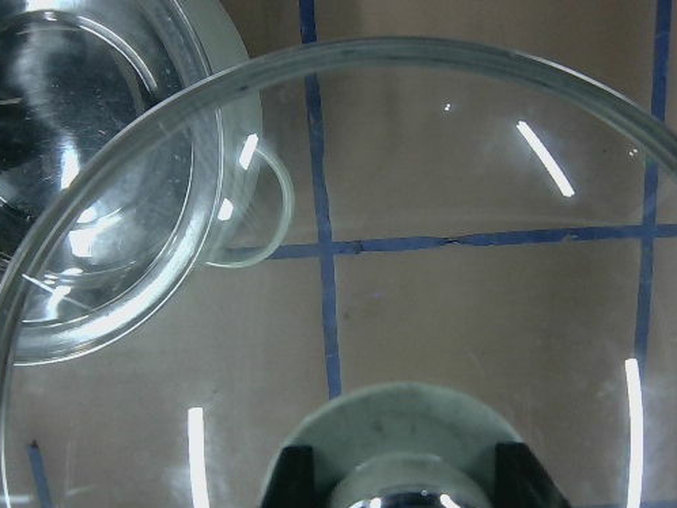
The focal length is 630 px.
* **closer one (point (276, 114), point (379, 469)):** point (379, 469)
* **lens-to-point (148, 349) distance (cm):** 48.2
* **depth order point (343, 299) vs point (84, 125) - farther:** point (343, 299)
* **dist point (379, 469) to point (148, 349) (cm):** 38.0
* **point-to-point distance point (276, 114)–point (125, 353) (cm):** 21.4
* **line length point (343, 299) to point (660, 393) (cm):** 25.5
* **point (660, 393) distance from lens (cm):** 48.0
